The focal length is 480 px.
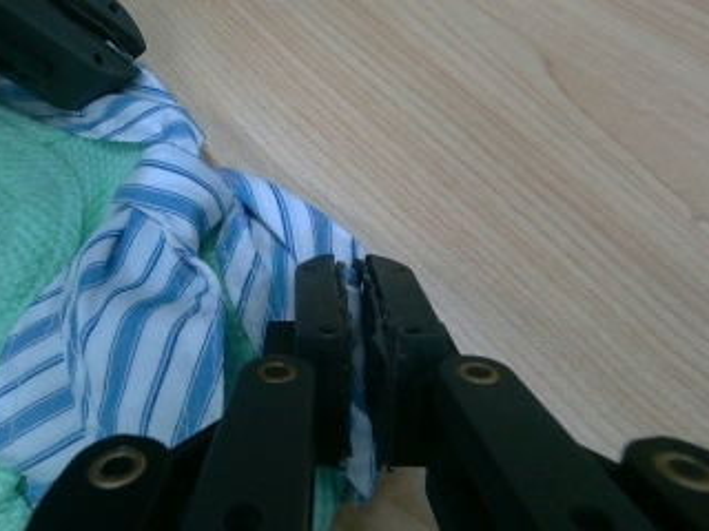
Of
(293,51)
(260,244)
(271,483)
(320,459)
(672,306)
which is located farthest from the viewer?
(293,51)

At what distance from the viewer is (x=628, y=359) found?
0.115 m

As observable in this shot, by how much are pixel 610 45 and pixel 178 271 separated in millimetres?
134

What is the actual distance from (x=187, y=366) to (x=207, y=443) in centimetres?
2.3

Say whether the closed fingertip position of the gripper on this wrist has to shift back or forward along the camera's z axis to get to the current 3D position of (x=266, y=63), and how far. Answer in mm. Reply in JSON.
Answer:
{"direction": "forward", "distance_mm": 26}

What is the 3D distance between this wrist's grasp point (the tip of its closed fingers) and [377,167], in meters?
0.037

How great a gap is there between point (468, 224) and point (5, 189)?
4.85 inches

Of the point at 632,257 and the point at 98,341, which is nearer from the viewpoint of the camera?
the point at 98,341

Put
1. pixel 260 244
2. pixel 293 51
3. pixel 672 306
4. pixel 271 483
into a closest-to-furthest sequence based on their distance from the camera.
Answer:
pixel 271 483 → pixel 260 244 → pixel 672 306 → pixel 293 51

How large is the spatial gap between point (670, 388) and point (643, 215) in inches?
1.65

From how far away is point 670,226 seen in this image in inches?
4.94

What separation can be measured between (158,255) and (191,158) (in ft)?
0.072

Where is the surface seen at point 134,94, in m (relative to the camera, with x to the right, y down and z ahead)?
(-0.060, -0.047, 0.126)

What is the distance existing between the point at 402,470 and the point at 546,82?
109mm

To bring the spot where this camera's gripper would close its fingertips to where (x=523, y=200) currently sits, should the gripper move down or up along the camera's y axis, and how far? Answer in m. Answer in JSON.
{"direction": "up", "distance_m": 0.023}

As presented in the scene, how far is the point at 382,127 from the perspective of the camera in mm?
132

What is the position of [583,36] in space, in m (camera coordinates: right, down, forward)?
(0.065, -0.065, 0.143)

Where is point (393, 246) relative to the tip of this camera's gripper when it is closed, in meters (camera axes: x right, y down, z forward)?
(0.011, -0.011, 0.009)

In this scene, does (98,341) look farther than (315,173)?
No

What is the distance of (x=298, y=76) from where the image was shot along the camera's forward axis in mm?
137

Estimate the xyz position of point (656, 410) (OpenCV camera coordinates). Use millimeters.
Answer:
(66, 32, 112)

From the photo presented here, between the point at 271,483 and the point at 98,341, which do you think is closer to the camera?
the point at 271,483

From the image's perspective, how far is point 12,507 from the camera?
0.099 meters

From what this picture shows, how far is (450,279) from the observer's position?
0.393 feet

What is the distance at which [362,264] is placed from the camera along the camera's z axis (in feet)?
0.312

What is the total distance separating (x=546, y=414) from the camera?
0.062 metres

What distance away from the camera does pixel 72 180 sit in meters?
0.122
